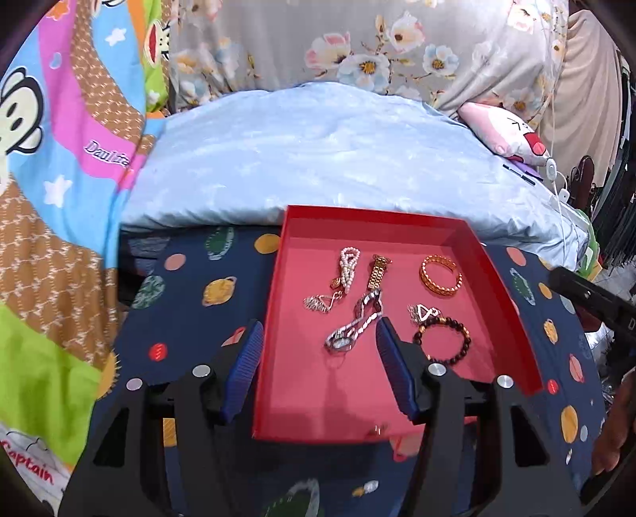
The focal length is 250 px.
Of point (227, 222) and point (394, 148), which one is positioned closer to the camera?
point (227, 222)

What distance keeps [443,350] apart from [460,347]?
0.86 inches

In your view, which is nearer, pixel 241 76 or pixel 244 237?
pixel 244 237

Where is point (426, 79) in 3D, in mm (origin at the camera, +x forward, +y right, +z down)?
(770, 467, -772)

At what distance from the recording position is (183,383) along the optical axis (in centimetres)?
6.3

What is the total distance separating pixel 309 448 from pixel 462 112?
122.0 centimetres

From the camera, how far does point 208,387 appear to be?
0.067 metres

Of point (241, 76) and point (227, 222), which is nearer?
point (227, 222)

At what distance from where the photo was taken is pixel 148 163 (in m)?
0.377

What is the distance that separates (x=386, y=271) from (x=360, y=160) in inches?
9.16

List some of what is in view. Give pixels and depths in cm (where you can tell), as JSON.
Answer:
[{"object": "dark bead bracelet", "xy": [443, 342]}, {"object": "gold watch band", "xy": [378, 273]}, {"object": "ring", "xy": [352, 330]}, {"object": "light blue quilt", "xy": [318, 159], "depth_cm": 39.9}, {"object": "silver pendant", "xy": [423, 312], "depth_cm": 23.9}, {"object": "red tray", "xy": [497, 286], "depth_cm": 21.7}]

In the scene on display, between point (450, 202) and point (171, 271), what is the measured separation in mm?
418

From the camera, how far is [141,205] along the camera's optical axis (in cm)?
28.7

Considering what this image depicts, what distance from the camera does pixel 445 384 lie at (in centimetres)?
6.3

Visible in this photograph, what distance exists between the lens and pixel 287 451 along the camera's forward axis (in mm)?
143

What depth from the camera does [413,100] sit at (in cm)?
86.5

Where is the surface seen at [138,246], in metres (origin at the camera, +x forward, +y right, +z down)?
(0.345, -0.314, -0.022)

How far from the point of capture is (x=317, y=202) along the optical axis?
309 mm
